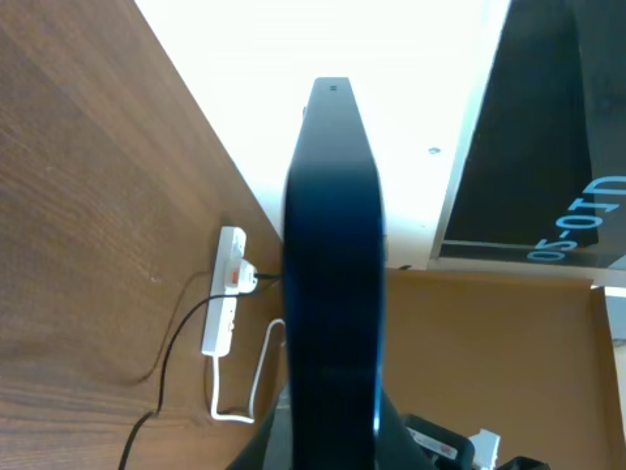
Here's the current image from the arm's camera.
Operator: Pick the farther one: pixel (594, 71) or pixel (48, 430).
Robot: pixel (594, 71)
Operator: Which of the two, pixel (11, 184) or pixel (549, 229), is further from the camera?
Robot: pixel (549, 229)
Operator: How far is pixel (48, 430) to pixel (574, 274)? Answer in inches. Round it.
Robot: approx. 43 in
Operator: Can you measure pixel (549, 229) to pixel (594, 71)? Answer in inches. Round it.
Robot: approx. 18 in
